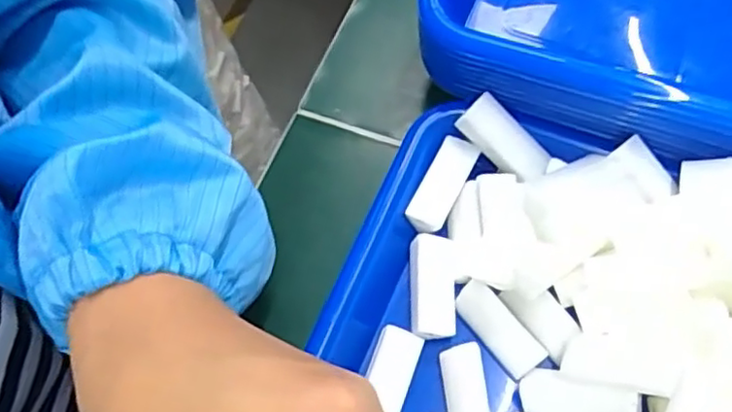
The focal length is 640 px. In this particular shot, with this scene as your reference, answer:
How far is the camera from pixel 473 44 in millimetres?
283

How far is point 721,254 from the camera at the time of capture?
22.0cm

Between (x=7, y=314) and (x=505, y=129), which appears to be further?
(x=505, y=129)

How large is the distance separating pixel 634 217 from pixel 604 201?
14 mm

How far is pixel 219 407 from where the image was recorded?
6.83 inches

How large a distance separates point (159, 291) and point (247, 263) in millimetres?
43

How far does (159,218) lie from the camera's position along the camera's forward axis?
22.4 centimetres

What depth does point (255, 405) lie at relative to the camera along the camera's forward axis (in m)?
0.17

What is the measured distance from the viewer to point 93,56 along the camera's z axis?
25.0 cm

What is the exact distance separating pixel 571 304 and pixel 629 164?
66 millimetres

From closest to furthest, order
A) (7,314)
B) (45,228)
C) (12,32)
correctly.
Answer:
(45,228) → (7,314) → (12,32)

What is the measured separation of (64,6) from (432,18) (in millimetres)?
147

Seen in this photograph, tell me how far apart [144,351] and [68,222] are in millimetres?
48

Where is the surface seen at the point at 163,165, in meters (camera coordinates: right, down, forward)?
(-0.067, -0.013, 0.227)

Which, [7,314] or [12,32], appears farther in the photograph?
[12,32]

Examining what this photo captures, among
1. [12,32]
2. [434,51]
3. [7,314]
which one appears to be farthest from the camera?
[434,51]

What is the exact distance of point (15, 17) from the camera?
0.26 metres

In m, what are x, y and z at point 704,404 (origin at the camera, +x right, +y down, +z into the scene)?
(0.119, 0.069, 0.207)

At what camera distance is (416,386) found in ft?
0.92

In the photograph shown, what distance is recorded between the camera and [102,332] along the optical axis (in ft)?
0.64

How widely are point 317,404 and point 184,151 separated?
105mm

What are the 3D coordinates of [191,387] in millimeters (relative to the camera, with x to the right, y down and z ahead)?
(-47, 50, 177)

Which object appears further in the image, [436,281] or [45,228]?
[436,281]
